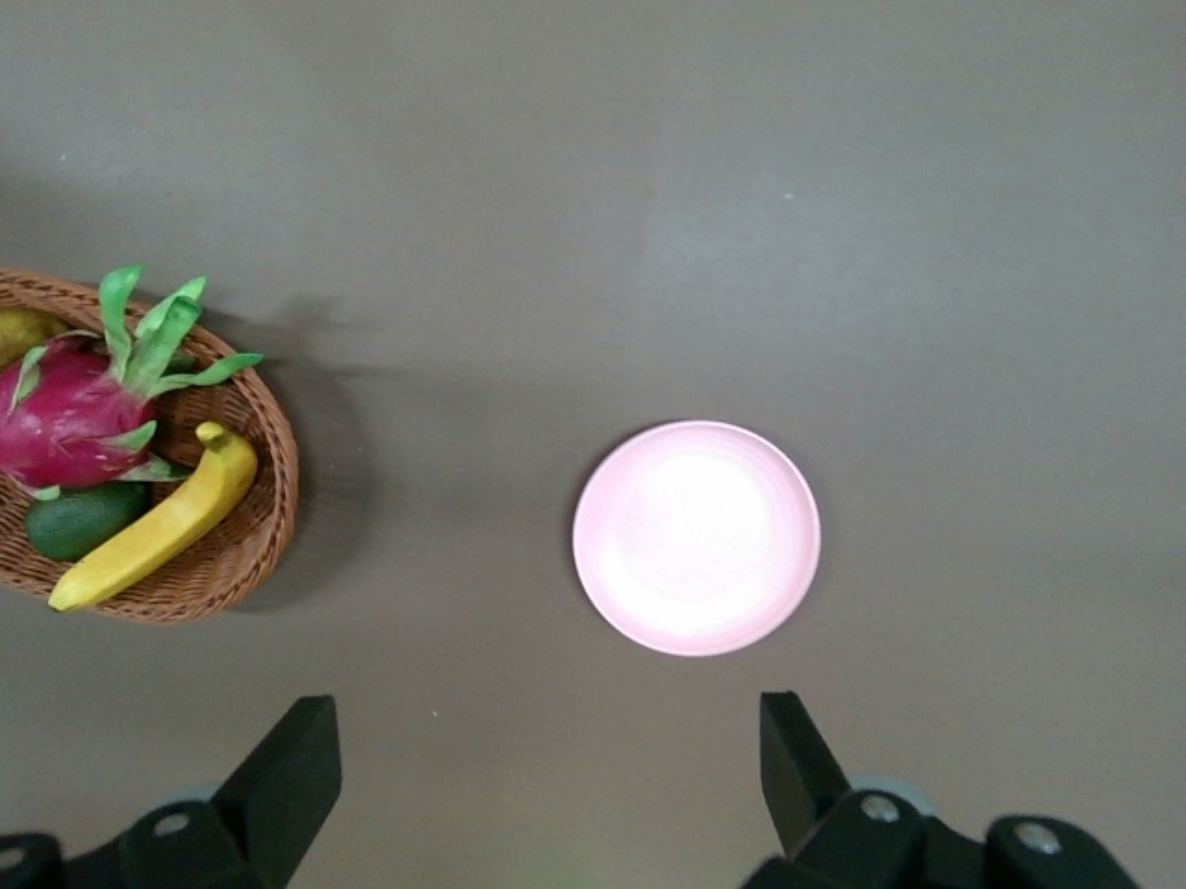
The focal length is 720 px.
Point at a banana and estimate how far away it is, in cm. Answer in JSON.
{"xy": [208, 495], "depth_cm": 54.4}
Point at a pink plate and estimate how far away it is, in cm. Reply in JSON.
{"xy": [697, 517], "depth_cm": 58.7}
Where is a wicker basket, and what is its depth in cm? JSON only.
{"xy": [225, 565], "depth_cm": 57.6}
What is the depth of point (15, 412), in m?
0.472
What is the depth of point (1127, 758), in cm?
62.4
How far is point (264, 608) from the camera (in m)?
0.622
